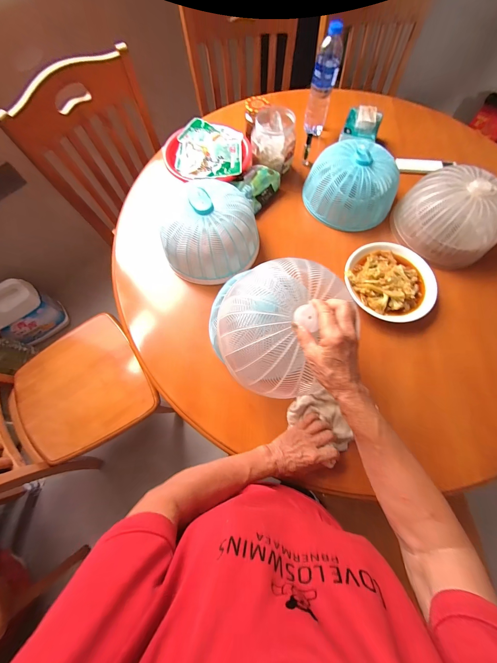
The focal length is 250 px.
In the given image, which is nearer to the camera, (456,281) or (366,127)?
(456,281)

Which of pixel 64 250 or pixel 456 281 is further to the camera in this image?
pixel 64 250

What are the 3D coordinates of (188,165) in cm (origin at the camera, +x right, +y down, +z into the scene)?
(-15.7, -43.3, 65.4)

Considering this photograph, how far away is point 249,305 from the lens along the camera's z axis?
38.6 centimetres

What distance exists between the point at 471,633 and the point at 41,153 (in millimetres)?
1156

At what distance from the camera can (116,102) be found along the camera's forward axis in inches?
30.44

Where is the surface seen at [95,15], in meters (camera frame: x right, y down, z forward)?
(-0.743, -1.534, 1.218)

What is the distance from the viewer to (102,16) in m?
1.228

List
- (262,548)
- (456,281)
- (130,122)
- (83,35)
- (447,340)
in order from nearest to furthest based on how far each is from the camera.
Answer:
(262,548) → (447,340) → (456,281) → (130,122) → (83,35)

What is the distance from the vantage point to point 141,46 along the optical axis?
1.352 meters

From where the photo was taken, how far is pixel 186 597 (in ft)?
0.666

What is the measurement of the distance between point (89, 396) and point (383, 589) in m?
0.901

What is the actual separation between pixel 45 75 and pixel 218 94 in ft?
2.030

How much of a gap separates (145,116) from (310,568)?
3.919ft

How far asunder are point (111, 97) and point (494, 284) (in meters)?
1.184

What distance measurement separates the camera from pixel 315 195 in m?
0.647

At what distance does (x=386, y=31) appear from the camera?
957mm

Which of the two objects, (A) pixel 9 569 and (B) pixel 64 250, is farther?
(B) pixel 64 250

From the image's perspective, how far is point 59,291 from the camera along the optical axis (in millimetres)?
1448

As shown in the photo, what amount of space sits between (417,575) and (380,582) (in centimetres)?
6.7

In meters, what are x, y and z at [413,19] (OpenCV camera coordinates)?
(0.611, -1.154, 0.927)

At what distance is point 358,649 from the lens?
16.9 centimetres

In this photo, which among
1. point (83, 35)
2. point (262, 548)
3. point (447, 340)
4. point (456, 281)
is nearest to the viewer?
point (262, 548)
